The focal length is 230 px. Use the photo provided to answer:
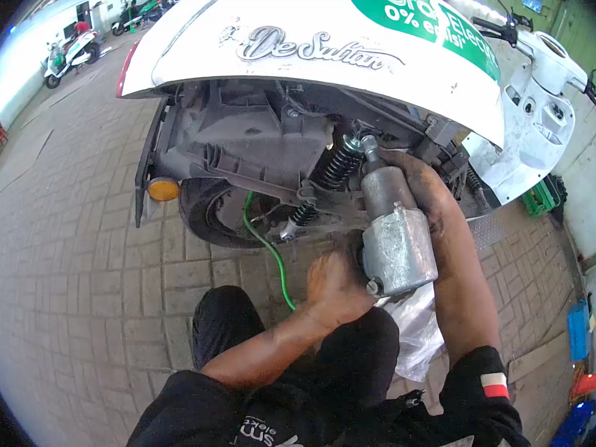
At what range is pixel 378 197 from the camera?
245 mm

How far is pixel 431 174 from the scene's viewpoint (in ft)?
0.755

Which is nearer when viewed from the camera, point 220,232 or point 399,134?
point 399,134

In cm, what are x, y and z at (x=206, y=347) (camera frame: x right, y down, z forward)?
(-23.5, 31.3, 48.5)

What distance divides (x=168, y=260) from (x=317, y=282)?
0.792 meters

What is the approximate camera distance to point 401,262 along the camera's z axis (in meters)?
0.208

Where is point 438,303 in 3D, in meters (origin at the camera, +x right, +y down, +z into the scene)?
(0.205, 0.119, 0.276)

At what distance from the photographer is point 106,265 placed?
74.9 cm

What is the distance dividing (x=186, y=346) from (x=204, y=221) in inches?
19.43

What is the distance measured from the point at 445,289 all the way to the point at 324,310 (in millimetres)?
171

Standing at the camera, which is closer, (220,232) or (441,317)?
(441,317)

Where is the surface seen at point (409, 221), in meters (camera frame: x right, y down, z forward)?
(0.112, -0.002, 0.213)

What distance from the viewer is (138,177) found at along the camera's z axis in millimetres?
289

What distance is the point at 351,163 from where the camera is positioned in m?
0.350

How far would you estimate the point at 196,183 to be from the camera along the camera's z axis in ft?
1.505

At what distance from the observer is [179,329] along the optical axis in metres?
0.710

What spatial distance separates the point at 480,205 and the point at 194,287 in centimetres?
120.8

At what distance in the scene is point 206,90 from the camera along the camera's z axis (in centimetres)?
30.9

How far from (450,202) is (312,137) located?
0.675 feet

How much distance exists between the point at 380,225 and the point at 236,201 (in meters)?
0.398
